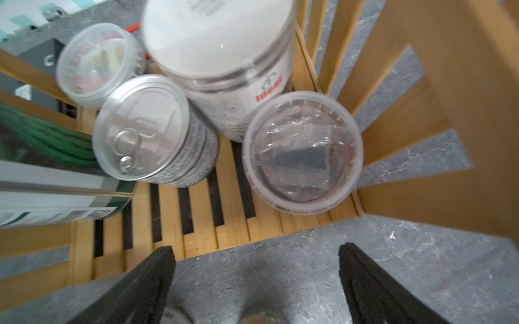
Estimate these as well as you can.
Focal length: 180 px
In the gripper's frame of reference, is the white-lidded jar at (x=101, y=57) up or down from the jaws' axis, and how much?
Move the gripper 9.0 centimeters up.

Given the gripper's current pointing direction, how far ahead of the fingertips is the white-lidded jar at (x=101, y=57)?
Approx. 11.6 centimeters.

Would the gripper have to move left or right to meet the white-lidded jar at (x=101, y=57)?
Should be left.

